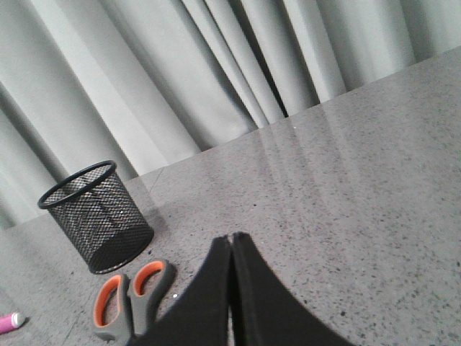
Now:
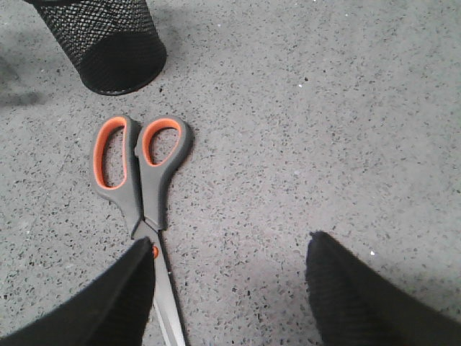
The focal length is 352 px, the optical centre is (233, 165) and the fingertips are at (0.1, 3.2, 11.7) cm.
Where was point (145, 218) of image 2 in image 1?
[136, 335]
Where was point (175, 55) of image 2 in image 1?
[160, 230]
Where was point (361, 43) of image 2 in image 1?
[288, 173]
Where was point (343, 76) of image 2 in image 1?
[280, 193]
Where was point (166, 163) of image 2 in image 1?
[151, 289]
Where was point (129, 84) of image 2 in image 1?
[125, 257]
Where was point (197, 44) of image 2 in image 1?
[175, 218]
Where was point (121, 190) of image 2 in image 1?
[115, 322]
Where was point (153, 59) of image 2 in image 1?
[143, 235]
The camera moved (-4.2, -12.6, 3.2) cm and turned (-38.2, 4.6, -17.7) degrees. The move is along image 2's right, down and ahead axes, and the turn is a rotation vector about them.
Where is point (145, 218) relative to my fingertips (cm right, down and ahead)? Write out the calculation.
Match in image 1: (136, 335)
Lens distortion: small
With the camera's turn undone = (136, 335) rotated by (38.2, -4.6, 17.7) degrees = (101, 51)
Disparity in y = 51 - 218 = -167 px
Pixels from centre = 51 - 165 = -114 px
Depth = (focal length * move down - pixels from centre * move ahead) / disparity = (352 * (-12.6) - (-114) * 3.2) / (-167) = (-4435.2 - (-364.8)) / (-167) = -4070.4 / (-167) = 24.4 cm
Right of the camera = (x - centre x) * depth / focal length = (145 - 233) * 24.4 / 352 = -6.1 cm
Down from the camera = (y - centre y) * depth / focal length = (218 - 165) * 24.4 / 352 = 3.7 cm
From the fingertips = (right, down, depth) - fingertips = (-6.1, 3.7, 24.4) - (0.1, 3.2, 11.7) = (-6.2, 0.5, 12.7) cm
Would the fingertips close on that exact spot? no
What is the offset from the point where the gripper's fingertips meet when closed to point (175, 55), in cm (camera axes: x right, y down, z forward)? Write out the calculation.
Match in image 1: (160, 230)
Lens distortion: small
With the camera's turn undone = (160, 230) rotated by (38.2, -4.6, 17.7) degrees = (139, -54)
Disparity in y = -54 - 55 = -109 px
Pixels from centre = -54 - 165 = -219 px
Depth = (focal length * move down - pixels from centre * move ahead) / disparity = (352 * (-12.6) - (-219) * 3.2) / (-109) = (-4435.2 - (-700.8)) / (-109) = -3734.4 / (-109) = 34.3 cm
Right of the camera = (x - centre x) * depth / focal length = (175 - 233) * 34.3 / 352 = -5.7 cm
Down from the camera = (y - centre y) * depth / focal length = (55 - 165) * 34.3 / 352 = -10.7 cm
From the fingertips = (right, down, depth) - fingertips = (-5.7, -10.7, 34.3) - (0.1, 3.2, 11.7) = (-5.8, -13.9, 22.6) cm
Would the fingertips close on that exact spot? no
